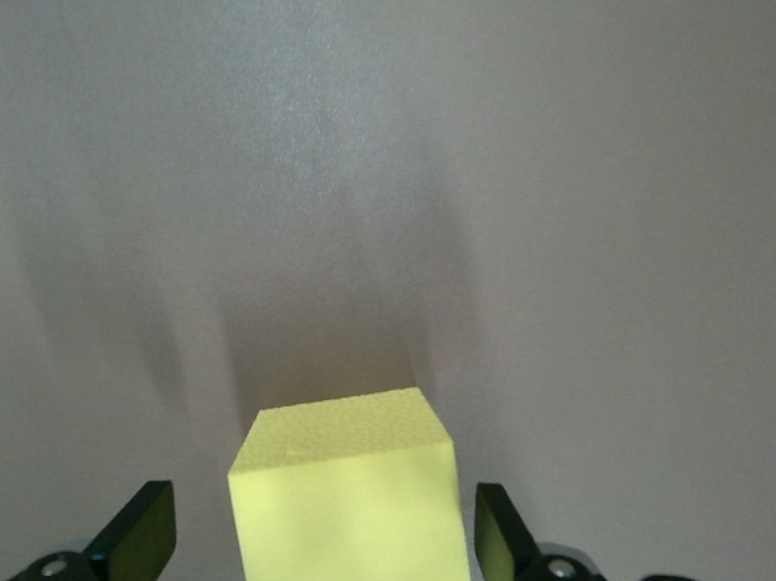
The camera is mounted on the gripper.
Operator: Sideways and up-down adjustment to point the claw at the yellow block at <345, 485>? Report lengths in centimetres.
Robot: Shift it 1 centimetre right and 2 centimetres up.
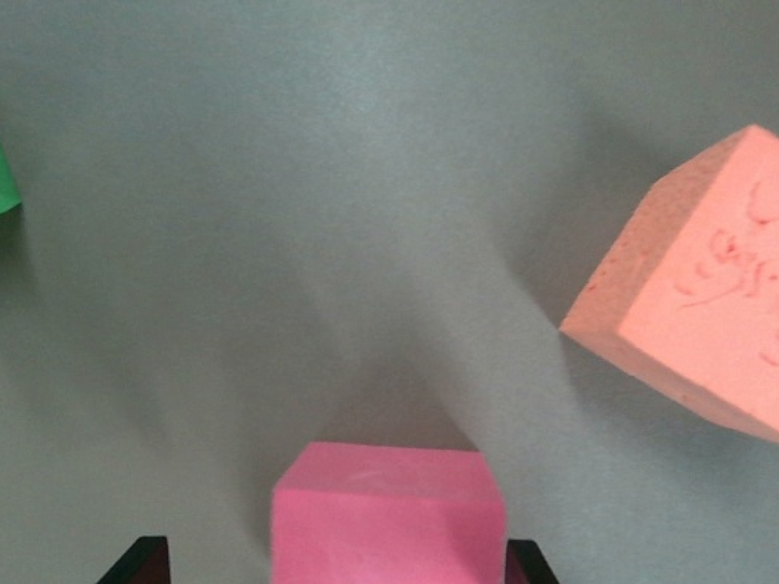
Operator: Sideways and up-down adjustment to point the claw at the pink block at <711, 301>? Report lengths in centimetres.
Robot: Shift it 9 centimetres right and 8 centimetres up.
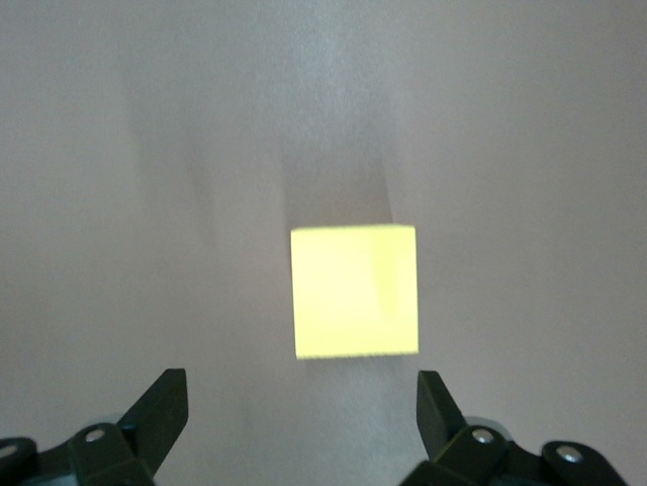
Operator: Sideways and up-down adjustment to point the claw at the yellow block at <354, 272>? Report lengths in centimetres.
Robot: Shift it 2 centimetres right and 5 centimetres up.
